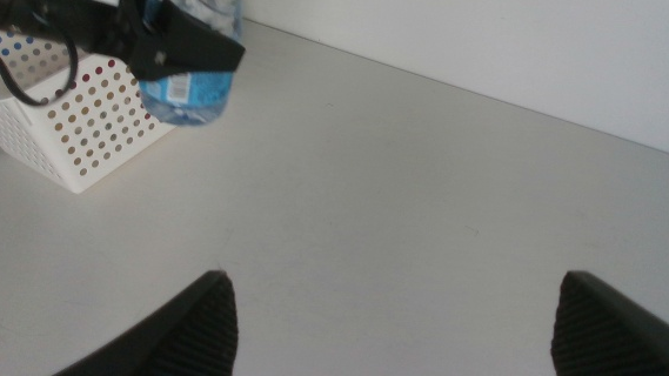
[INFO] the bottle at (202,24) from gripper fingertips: 29.2 cm.
